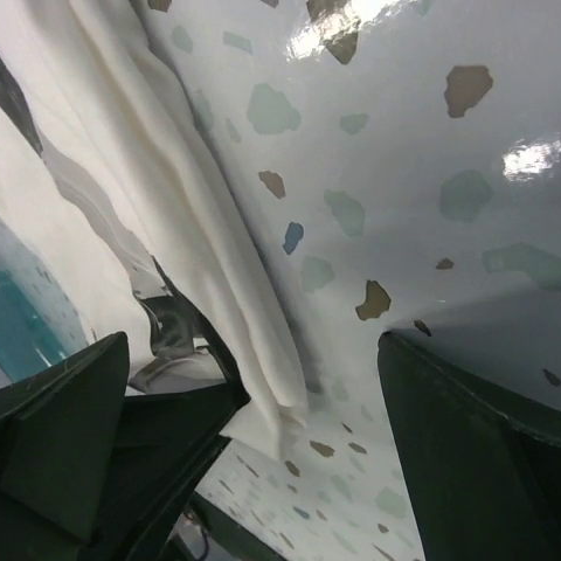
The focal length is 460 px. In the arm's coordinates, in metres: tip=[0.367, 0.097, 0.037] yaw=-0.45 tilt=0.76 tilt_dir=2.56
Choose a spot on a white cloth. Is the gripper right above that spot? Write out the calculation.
White cloth: pixel (125, 149)
Spot straight below the gripper: (312, 294)
Gap right in the image ~ -0.054 m
Gap up in the image ~ 0.048 m
Image right, in the arm's axes = (cos(yaw), sin(yaw)) = (cos(-0.45), sin(-0.45)) = (0.900, -0.435)
Image up, in the arm's axes = (-sin(yaw), cos(yaw)) = (0.435, 0.900)
Move = gap right * image right + gap up * image up = -0.054 * (0.900, -0.435) + 0.048 * (0.435, 0.900) = (-0.028, 0.067) m
Goal = tip + move = (0.367, 0.097) + (-0.028, 0.067) = (0.339, 0.164) m
Distance to move = sqrt((-0.028)**2 + 0.067**2) = 0.073 m
Lined up (within 0.02 m)? 0.073 >= 0.02, so no
